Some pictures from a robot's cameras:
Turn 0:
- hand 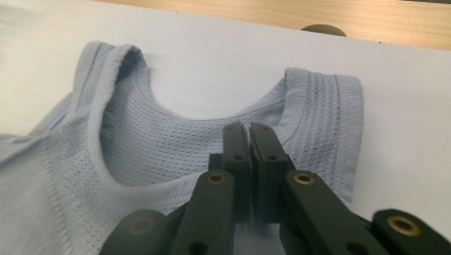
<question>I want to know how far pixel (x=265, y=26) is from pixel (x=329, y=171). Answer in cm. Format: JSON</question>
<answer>{"estimate_cm": 16.7}</answer>
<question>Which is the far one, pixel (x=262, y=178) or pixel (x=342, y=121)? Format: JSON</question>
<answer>{"estimate": "pixel (x=342, y=121)"}</answer>
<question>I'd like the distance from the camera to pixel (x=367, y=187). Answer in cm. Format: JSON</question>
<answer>{"estimate_cm": 13.4}</answer>
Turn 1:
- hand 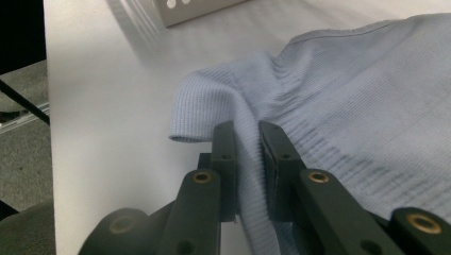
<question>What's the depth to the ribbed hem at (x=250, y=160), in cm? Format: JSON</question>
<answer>{"estimate_cm": 9.0}</answer>
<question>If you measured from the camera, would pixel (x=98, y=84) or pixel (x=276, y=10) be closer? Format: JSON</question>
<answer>{"estimate": "pixel (x=98, y=84)"}</answer>
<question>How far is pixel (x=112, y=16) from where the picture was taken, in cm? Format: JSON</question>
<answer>{"estimate_cm": 26.0}</answer>
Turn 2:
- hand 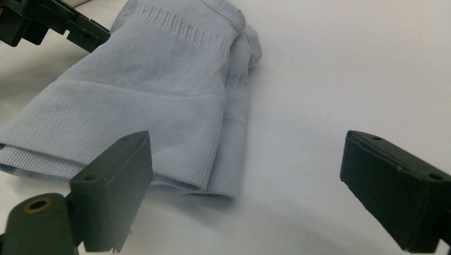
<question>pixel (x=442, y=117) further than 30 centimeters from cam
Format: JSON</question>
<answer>{"estimate": false}</answer>
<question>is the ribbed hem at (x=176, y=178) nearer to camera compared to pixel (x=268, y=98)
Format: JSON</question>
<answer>{"estimate": true}</answer>
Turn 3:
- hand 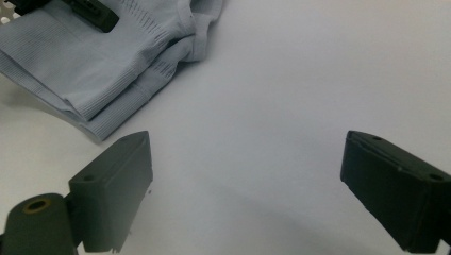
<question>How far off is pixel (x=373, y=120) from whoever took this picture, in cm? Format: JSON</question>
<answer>{"estimate_cm": 17.7}</answer>
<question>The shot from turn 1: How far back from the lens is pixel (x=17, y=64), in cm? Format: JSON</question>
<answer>{"estimate_cm": 126.2}</answer>
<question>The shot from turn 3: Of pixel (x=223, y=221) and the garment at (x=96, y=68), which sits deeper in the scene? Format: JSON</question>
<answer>{"estimate": "garment at (x=96, y=68)"}</answer>
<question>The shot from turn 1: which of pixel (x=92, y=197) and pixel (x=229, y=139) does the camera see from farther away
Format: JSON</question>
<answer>{"estimate": "pixel (x=92, y=197)"}</answer>
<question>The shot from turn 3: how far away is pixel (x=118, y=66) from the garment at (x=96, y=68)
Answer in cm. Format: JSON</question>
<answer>{"estimate_cm": 2.5}</answer>
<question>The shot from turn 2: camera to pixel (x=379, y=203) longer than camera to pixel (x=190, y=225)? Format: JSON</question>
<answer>{"estimate": false}</answer>
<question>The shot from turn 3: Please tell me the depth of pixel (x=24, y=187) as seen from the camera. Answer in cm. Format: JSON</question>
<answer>{"estimate_cm": 17.1}</answer>
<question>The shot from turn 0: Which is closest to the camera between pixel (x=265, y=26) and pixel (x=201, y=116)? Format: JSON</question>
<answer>{"estimate": "pixel (x=201, y=116)"}</answer>
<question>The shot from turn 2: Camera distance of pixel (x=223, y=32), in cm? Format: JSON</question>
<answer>{"estimate_cm": 19.7}</answer>
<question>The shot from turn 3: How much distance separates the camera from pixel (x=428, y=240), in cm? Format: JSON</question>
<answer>{"estimate_cm": 6.6}</answer>
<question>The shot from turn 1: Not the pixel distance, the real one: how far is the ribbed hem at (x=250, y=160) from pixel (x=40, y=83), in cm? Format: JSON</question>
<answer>{"estimate_cm": 171.1}</answer>
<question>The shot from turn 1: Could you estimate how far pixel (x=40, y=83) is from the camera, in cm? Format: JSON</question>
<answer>{"estimate_cm": 136.6}</answer>
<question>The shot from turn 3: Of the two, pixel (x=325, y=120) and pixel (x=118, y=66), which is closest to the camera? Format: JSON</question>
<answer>{"estimate": "pixel (x=325, y=120)"}</answer>
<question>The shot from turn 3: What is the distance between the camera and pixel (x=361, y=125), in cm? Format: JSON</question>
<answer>{"estimate_cm": 17.6}</answer>
